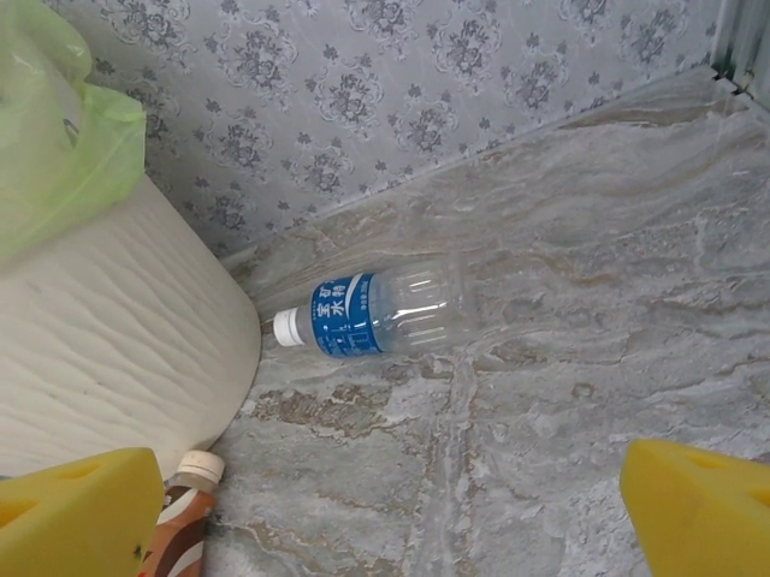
Would a gripper moving from the brown bottle located at x=175, y=553 to the blue-labelled bottle located at x=415, y=307 need to go leftward in the frame? No.
Sweeping across the image from its right edge, which of the blue-labelled bottle located at x=415, y=307 or the brown bottle located at x=175, y=553 would the gripper draw level with first? The blue-labelled bottle.
